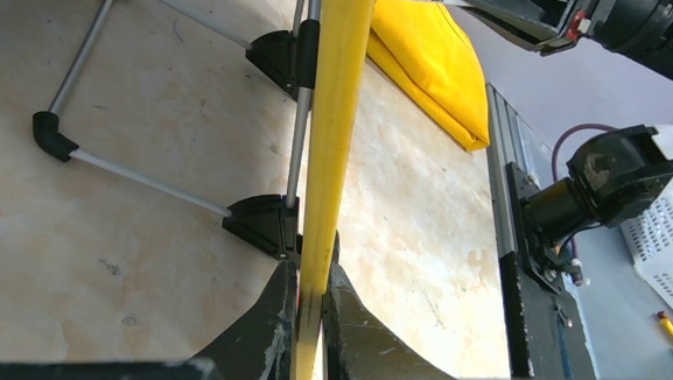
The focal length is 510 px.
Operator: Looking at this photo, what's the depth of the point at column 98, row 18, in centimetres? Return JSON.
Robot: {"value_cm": 29}
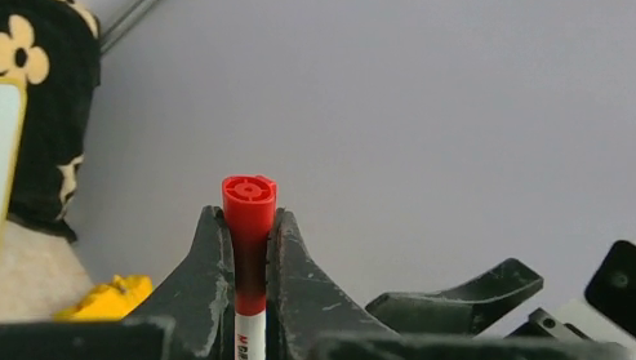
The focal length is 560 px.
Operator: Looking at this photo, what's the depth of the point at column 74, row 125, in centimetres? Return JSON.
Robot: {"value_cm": 75}
